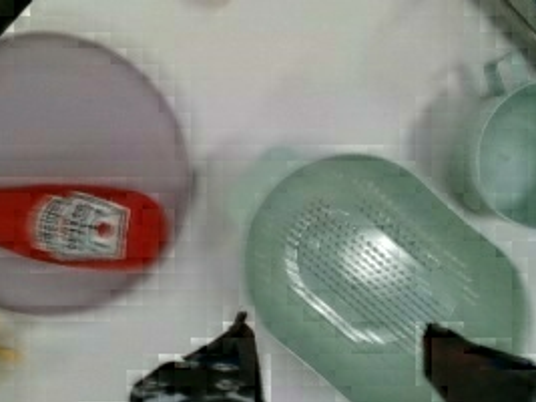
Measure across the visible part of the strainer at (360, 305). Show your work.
True span ≈ 17.6 cm
Edges: (309, 364), (447, 205)
Apparent span = √((447 - 309)² + (364 - 205)²) = 211 px
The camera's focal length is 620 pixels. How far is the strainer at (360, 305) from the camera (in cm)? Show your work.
Depth = focal length × true span / apparent span = 620 × 17.6 / 211 = 51.7 cm
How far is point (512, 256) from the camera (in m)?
0.567
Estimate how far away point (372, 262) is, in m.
0.531
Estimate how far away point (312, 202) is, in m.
0.530
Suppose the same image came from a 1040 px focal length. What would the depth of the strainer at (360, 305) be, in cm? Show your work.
Depth = focal length × true span / apparent span = 1040 × 17.6 / 211 = 86.7 cm
